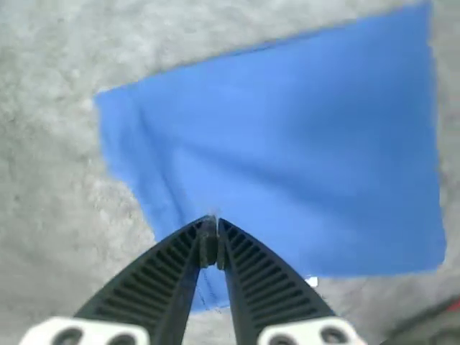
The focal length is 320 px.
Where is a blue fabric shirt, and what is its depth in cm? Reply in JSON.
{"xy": [287, 157], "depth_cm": 19.6}
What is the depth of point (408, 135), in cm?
19.1
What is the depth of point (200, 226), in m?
0.126
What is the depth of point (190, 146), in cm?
19.4
